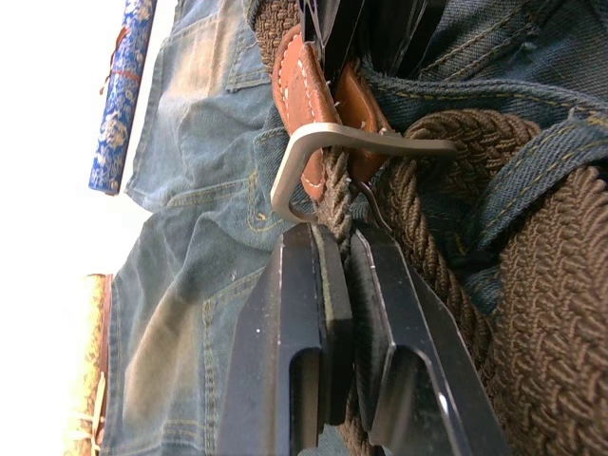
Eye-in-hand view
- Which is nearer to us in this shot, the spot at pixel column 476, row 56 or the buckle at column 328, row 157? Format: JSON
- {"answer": "buckle at column 328, row 157"}
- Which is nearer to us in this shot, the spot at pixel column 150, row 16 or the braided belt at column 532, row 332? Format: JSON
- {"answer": "braided belt at column 532, row 332"}
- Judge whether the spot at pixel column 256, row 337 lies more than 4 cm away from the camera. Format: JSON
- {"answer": true}
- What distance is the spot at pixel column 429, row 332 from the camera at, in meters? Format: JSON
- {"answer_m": 0.060}
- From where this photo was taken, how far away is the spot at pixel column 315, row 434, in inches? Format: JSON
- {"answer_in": 2.5}
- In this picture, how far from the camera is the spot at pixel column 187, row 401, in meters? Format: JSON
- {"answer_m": 0.272}
